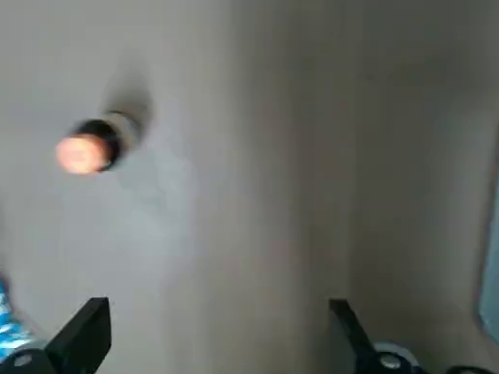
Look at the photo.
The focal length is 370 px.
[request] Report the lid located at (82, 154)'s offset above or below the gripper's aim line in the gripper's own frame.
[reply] Up 57 millimetres
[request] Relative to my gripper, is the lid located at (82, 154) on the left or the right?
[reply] Left
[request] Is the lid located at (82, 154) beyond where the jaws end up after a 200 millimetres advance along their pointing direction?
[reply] No
